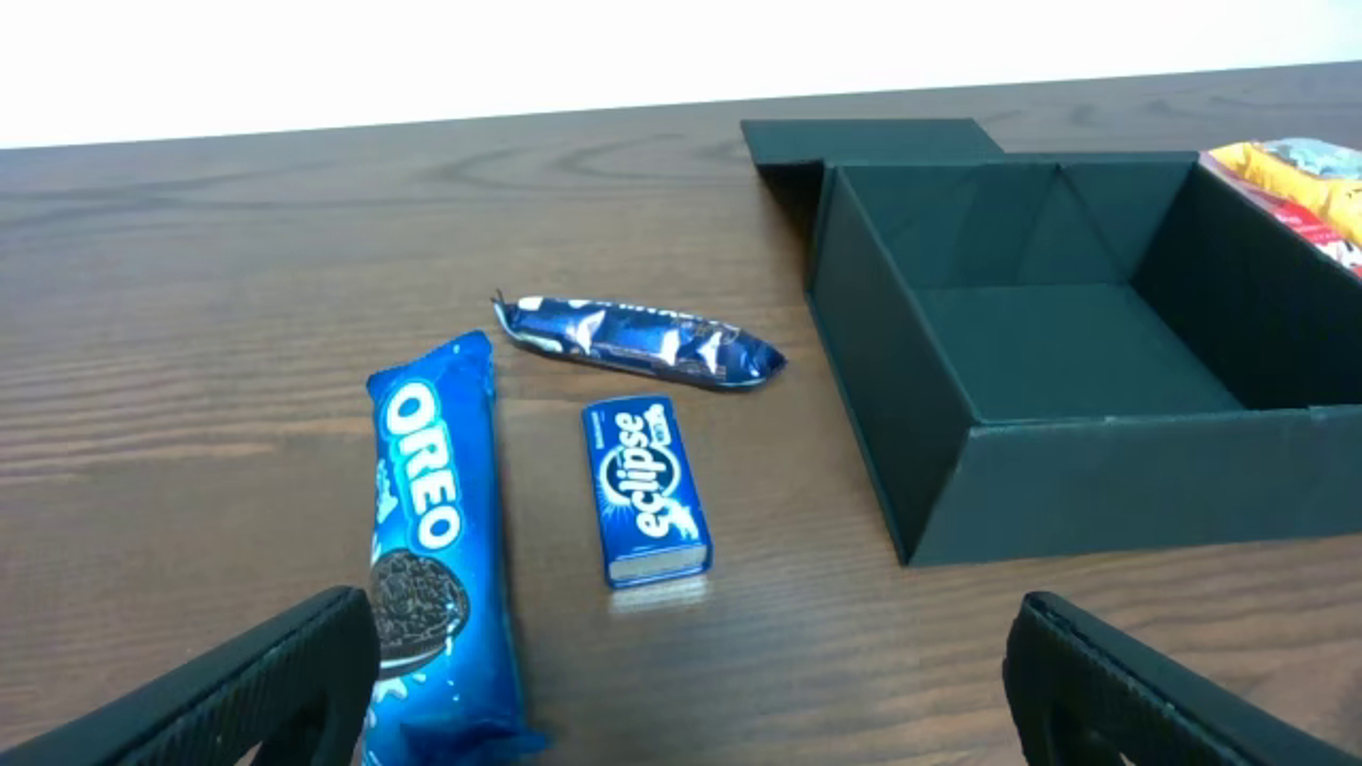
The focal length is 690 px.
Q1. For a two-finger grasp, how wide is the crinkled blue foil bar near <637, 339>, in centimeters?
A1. For the crinkled blue foil bar near <637, 339>, the width is 3 cm.

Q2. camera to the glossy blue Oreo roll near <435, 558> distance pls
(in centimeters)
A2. The range from the camera to the glossy blue Oreo roll near <435, 558> is 22 cm.

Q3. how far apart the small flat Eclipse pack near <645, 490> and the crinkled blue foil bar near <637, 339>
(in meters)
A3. Going straight from the small flat Eclipse pack near <645, 490> to the crinkled blue foil bar near <637, 339> covers 0.09 m.

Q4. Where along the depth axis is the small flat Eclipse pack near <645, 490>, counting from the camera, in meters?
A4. The distance between the lens and the small flat Eclipse pack near <645, 490> is 0.26 m.

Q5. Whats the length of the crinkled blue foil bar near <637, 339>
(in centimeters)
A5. The longest side of the crinkled blue foil bar near <637, 339> is approximately 14 cm.

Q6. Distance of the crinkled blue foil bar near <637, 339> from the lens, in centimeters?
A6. Relative to the camera, the crinkled blue foil bar near <637, 339> sits at a depth of 33 cm.

